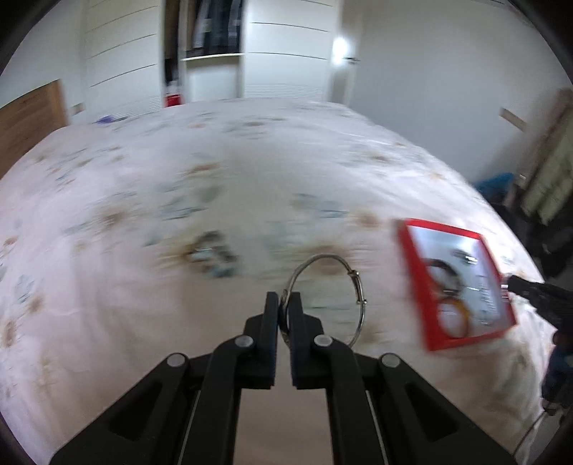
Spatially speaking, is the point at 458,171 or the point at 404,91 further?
the point at 404,91

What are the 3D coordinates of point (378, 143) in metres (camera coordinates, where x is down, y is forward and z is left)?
(-0.308, 0.600, -0.299)

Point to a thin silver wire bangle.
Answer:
(359, 297)

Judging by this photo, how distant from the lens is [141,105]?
135.1 centimetres

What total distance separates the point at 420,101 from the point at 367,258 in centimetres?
226.8

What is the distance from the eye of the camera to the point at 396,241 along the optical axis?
1.065 ft

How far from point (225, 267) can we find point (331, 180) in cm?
26.8

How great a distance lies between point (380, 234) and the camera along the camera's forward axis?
0.330 m

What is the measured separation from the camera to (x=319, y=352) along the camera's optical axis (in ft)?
0.238

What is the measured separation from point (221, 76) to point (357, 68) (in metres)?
1.769

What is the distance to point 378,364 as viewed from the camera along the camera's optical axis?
0.210ft

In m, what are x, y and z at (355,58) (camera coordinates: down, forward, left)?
(-2.459, 2.067, -0.960)

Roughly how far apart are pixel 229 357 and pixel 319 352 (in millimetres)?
32

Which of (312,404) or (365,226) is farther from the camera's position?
(365,226)

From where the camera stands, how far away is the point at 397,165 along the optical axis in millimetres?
489

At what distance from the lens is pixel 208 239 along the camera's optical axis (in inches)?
11.64

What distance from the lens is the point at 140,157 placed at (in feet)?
1.567

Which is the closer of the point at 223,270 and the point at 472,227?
the point at 223,270
